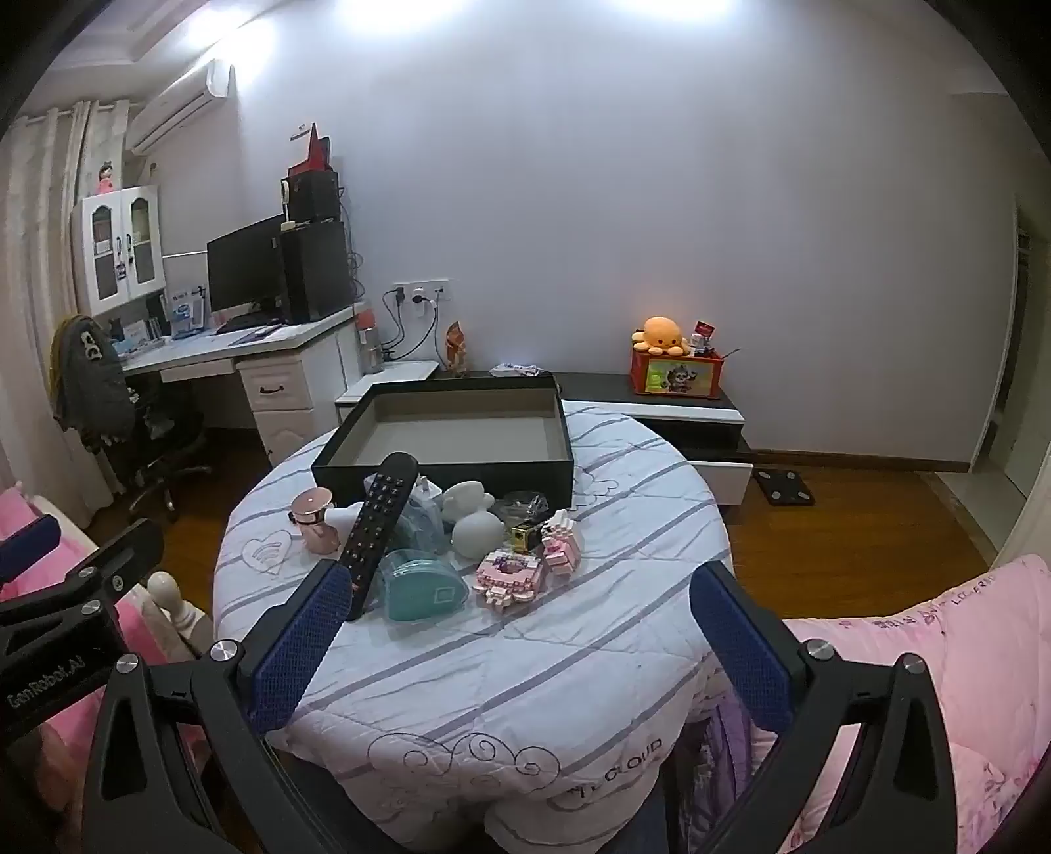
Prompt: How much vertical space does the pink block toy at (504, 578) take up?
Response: 21 mm.

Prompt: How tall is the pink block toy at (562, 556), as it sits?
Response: 31 mm.

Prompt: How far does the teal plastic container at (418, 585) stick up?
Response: 42 mm.

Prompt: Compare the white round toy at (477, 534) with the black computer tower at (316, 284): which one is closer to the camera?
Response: The white round toy.

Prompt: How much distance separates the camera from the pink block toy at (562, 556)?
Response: 318 mm.

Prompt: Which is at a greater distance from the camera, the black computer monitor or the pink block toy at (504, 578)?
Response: The black computer monitor.

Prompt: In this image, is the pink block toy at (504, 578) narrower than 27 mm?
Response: No.

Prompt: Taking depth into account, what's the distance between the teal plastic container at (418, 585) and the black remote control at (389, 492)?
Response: 84 mm.

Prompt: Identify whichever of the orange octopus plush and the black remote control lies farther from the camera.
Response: The orange octopus plush.

